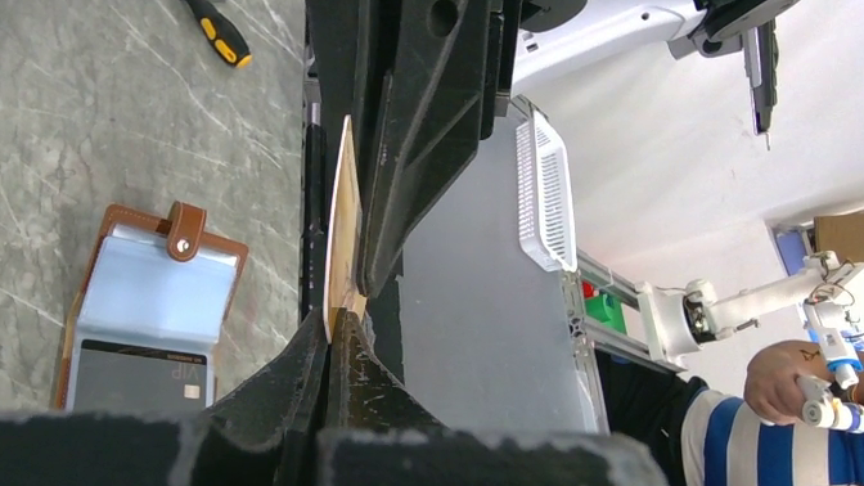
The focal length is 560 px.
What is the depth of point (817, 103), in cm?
138.6
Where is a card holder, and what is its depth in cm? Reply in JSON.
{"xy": [149, 307], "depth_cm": 36.0}
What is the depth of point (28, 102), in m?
0.365
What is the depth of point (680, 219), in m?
2.036
